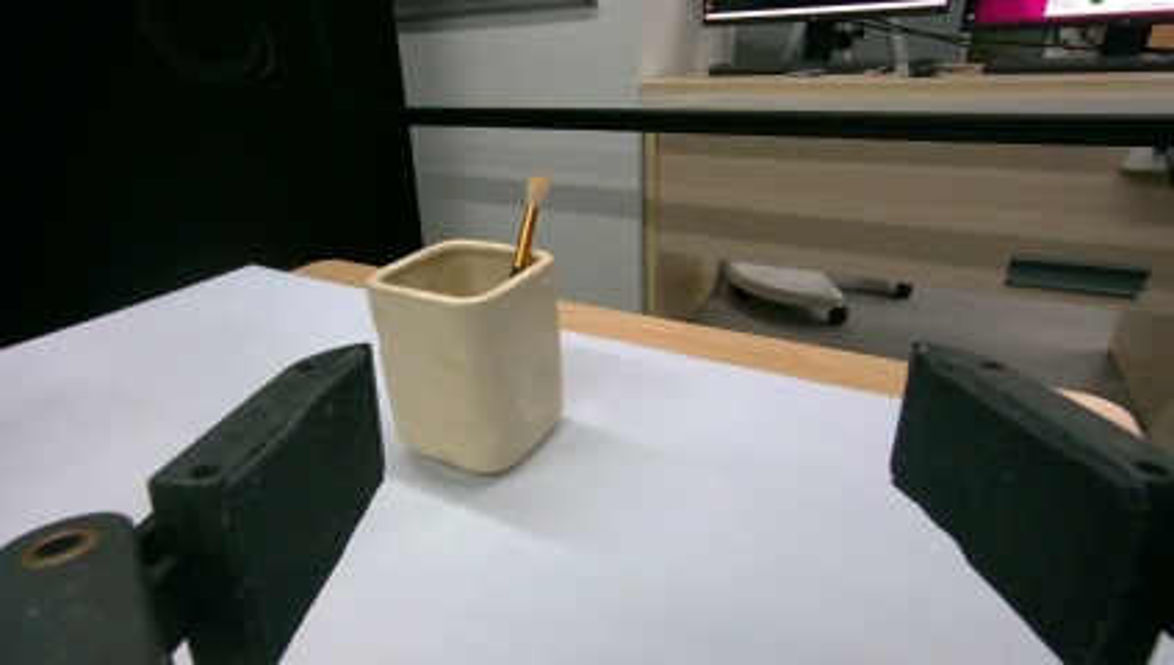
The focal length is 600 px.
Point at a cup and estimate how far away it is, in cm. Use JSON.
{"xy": [466, 320], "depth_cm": 28.0}
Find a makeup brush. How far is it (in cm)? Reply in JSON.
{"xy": [535, 187], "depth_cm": 33.4}
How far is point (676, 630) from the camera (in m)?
0.24
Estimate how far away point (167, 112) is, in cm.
131.9
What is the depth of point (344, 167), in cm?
157.3
